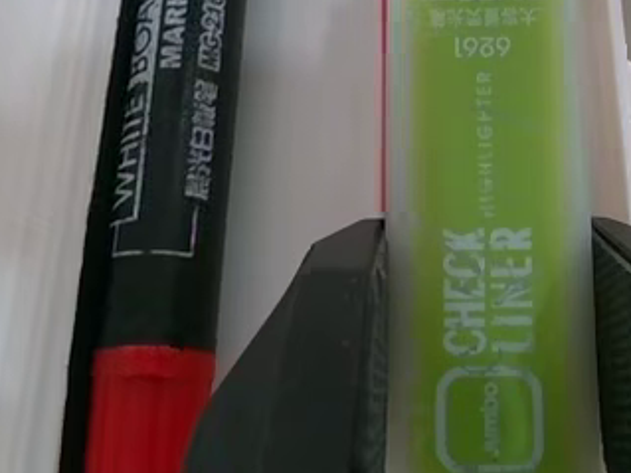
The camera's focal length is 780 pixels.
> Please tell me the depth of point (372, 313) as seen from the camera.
8 cm.
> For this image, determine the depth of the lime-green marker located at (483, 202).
Close to 9 cm.
